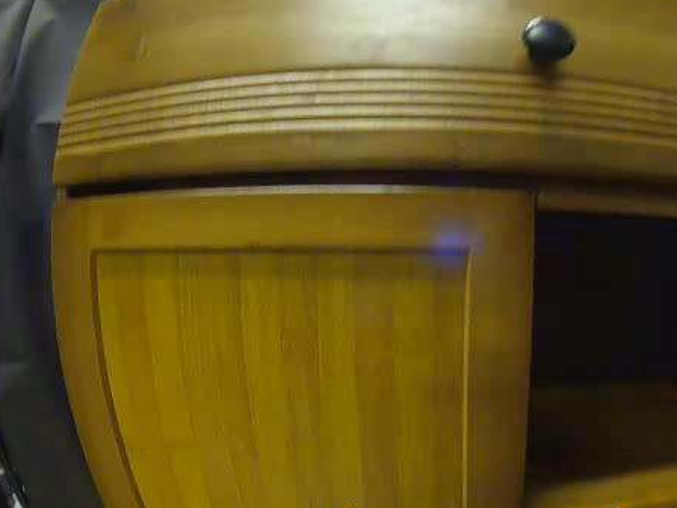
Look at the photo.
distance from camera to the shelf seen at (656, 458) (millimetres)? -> Around 267 millimetres
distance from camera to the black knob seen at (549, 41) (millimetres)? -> Around 199 millimetres
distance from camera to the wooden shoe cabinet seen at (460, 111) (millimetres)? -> Around 221 millimetres
